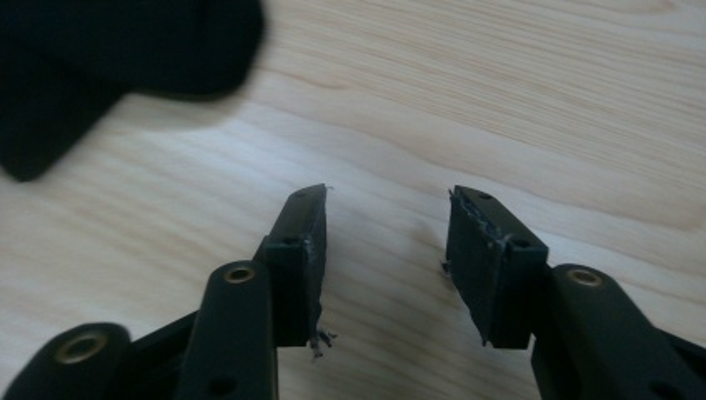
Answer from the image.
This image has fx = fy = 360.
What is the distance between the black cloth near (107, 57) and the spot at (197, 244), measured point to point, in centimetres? around 7.9 cm
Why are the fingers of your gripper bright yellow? They're black, not yellow.
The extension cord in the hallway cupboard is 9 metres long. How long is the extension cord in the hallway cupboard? 9 metres
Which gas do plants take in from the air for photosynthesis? Carbon dioxide
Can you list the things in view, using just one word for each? Gripper, cloth, tabletop
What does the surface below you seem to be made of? It seems to be made of pale wood, or something with a wood-grain finish.
